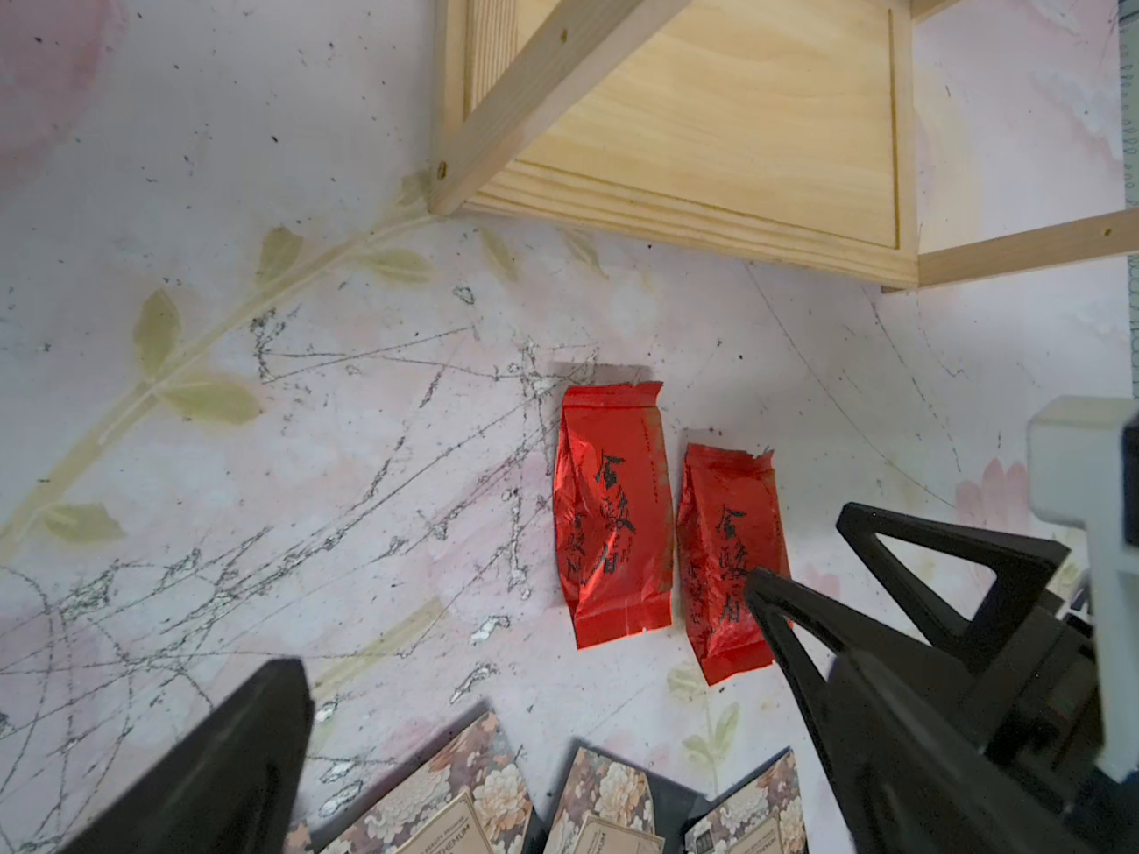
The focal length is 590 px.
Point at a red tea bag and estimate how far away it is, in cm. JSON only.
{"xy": [610, 455], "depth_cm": 25.5}
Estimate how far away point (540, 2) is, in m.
0.248
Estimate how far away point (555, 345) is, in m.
0.266
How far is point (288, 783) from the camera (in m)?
0.090
